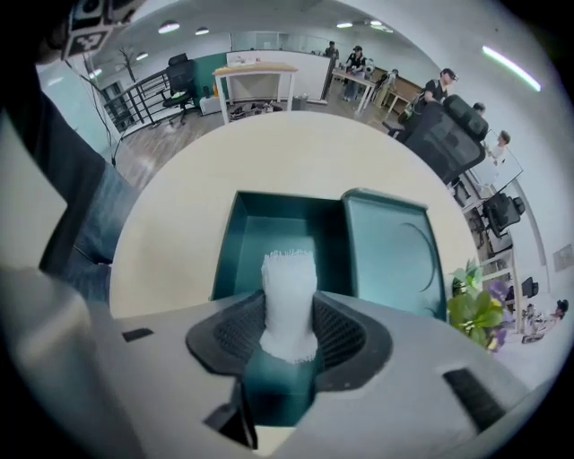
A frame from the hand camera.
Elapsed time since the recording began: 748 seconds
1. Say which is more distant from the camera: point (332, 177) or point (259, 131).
point (259, 131)
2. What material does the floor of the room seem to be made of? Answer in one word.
Wood
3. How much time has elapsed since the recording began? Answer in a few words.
748 seconds
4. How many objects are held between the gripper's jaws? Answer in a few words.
Just one
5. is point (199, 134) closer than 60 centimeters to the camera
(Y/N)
N.
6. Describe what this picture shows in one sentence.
A gripper holds a fuzzy white object over an open teal box on a round, pale table, with people and desks in the room behind.
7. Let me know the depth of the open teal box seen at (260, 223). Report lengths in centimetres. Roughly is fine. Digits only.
22
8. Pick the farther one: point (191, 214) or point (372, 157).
point (372, 157)
